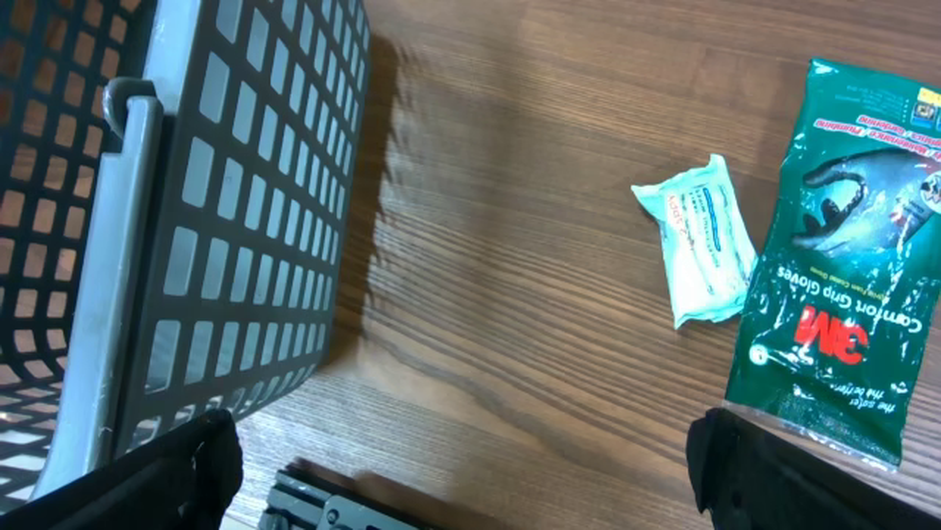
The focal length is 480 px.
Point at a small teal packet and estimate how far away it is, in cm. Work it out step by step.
Location: (691, 205)
Endpoints: (679, 175), (724, 318)
Apparent size = sqrt((724 - 679)**2 + (318 - 175)**2) = 150 px
Real size ~ 11.4 cm
Depth = focal length * real size / apparent size = 480 * 11.4 / 150 = 36.5 cm
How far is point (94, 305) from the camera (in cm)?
15.7
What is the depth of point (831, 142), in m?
0.368
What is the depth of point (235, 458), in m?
0.095
